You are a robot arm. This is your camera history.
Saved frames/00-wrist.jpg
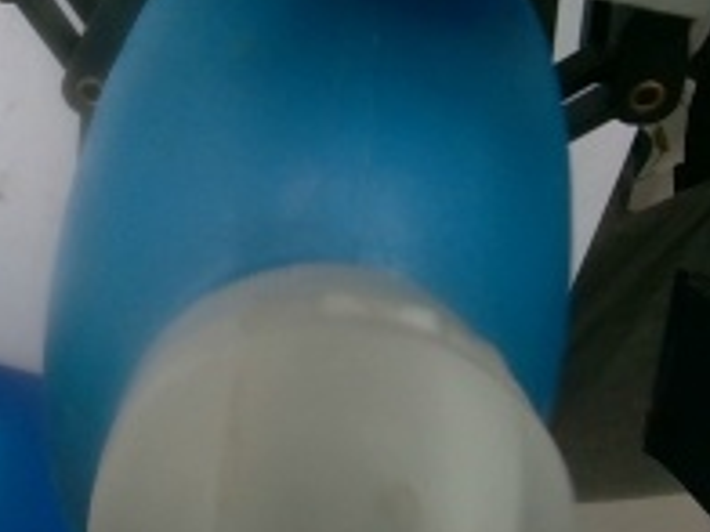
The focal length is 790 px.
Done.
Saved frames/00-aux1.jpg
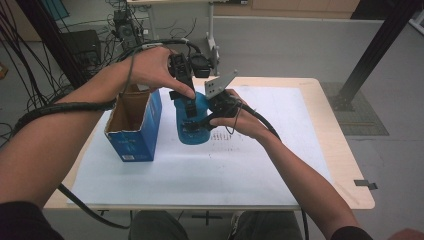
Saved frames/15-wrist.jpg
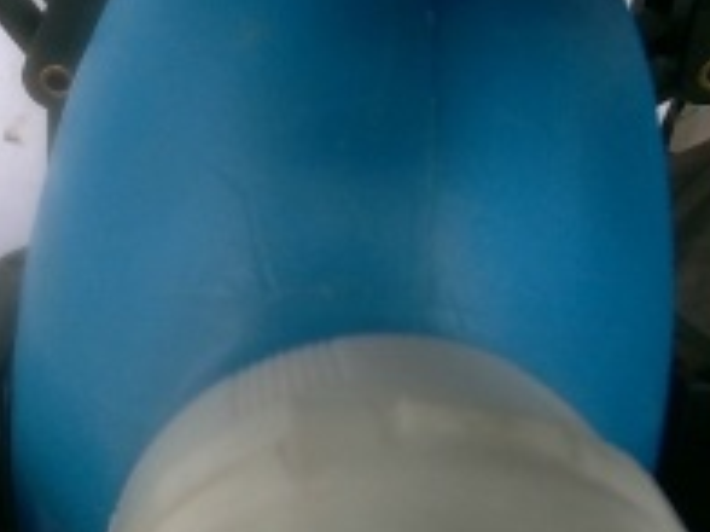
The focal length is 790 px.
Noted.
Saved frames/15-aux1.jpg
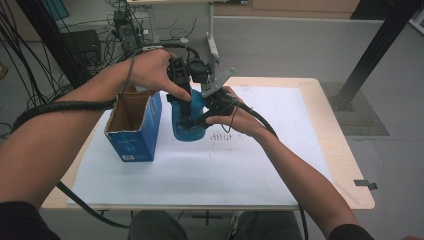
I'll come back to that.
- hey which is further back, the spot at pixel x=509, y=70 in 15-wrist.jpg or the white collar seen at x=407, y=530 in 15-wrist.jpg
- The more distant is the spot at pixel x=509, y=70 in 15-wrist.jpg.
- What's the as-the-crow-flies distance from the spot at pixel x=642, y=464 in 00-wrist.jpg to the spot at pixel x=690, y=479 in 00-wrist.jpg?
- Around 393 millimetres, point to point.
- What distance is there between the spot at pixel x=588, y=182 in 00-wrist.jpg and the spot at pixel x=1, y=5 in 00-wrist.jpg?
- The distance is about 263 millimetres.
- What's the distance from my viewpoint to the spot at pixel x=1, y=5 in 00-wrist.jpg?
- Its depth is about 304 millimetres.
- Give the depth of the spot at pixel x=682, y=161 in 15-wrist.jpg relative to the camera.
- 500 millimetres from the camera.
